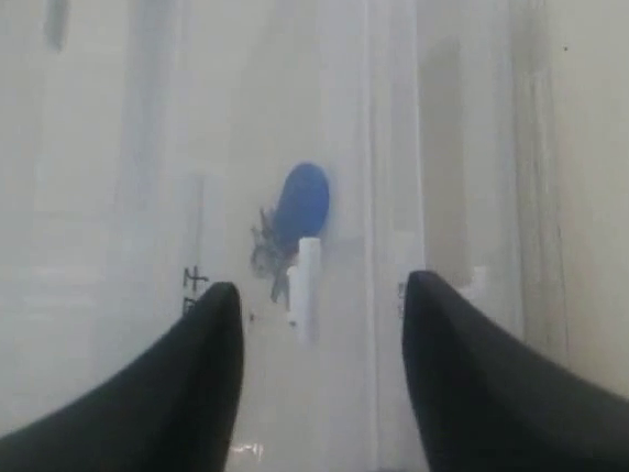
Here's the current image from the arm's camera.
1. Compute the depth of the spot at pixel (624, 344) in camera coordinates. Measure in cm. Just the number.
17.7
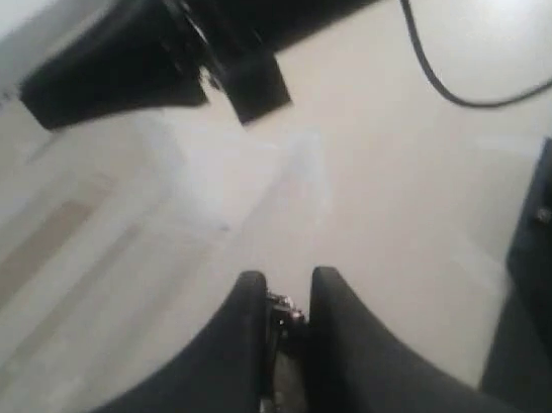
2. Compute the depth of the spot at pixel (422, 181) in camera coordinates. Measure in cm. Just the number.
39.7
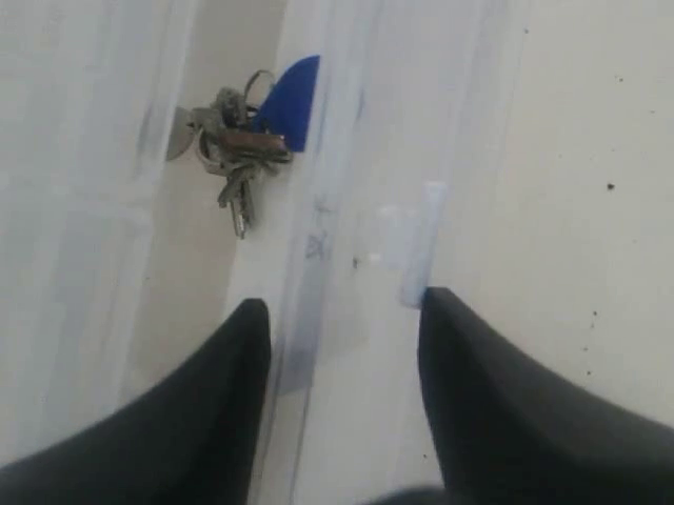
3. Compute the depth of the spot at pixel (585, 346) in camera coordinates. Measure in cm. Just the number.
19.2
